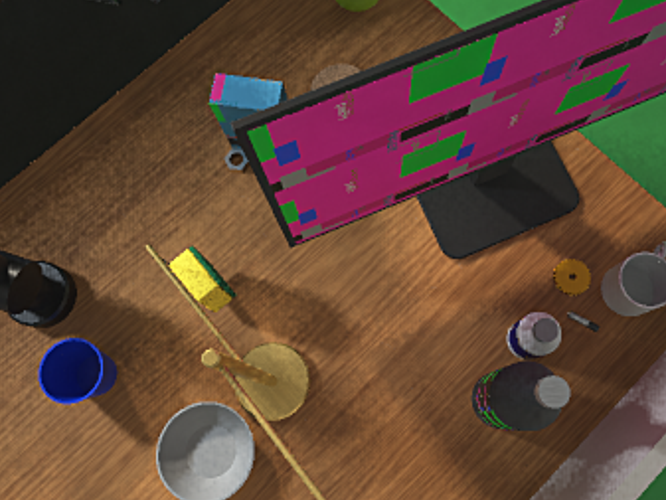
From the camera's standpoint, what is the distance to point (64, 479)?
96.7 cm

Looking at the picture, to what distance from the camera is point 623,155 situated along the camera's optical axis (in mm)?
2007

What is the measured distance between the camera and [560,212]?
39.46 inches

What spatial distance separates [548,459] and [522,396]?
0.849 ft

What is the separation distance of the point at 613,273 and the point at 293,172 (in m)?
0.514

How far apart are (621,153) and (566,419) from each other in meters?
1.293

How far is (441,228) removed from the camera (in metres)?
1.007

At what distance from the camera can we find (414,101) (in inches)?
24.08

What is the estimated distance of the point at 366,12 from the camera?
110.5 cm

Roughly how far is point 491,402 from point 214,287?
0.362 m

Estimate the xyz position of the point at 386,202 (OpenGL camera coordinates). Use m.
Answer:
(0.068, 0.060, -0.876)

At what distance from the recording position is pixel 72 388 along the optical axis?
969 mm

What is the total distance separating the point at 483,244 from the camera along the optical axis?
3.274ft

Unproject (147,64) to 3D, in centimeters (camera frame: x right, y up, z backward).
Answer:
(-39.5, 39.7, -150.3)

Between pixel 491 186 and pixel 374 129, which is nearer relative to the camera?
pixel 374 129

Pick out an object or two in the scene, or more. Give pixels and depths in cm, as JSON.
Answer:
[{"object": "sponge", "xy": [202, 279], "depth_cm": 88.8}, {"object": "cup", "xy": [76, 372], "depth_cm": 99.2}, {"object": "bottle", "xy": [534, 336], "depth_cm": 87.0}, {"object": "monitor", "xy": [536, 83], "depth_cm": 69.1}]
